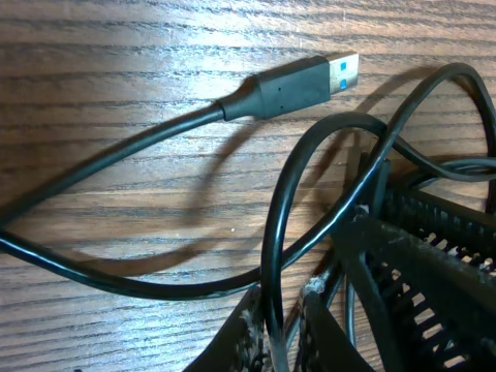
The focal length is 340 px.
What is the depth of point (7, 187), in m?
0.086
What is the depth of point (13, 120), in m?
0.083
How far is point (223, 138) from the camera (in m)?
0.109
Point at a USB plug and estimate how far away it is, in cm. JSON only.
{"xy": [297, 86], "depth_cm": 10.5}
